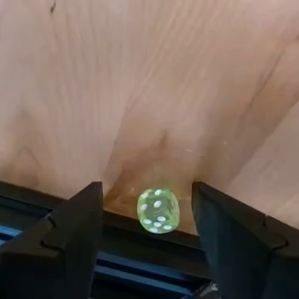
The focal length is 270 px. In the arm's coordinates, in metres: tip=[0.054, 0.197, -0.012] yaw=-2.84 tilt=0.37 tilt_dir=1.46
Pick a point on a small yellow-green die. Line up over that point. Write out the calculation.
Small yellow-green die: pixel (157, 210)
Going straight down, the gripper lands at: (151, 193)
Error right in the image ≈ 0.003 m
Error up in the image ≈ -0.004 m
Image right, in the arm's axes = (cos(yaw), sin(yaw)) = (cos(-2.84), sin(-2.84)) = (-0.955, -0.297)
Image up, in the arm's axes = (-sin(yaw), cos(yaw)) = (0.297, -0.955)
Move = error right × image right + error up × image up = 0.003 × (-0.955, -0.297) + (-0.004) × (0.297, -0.955) = (-0.004, 0.003) m
Goal = tip + move = (0.054, 0.197) + (-0.004, 0.003) = (0.050, 0.200) m
Distance to move = √((-0.004)² + 0.003²) = 0.005 m
Lined up to begin with (within 0.02 m)? 0.005 < 0.02, so yes
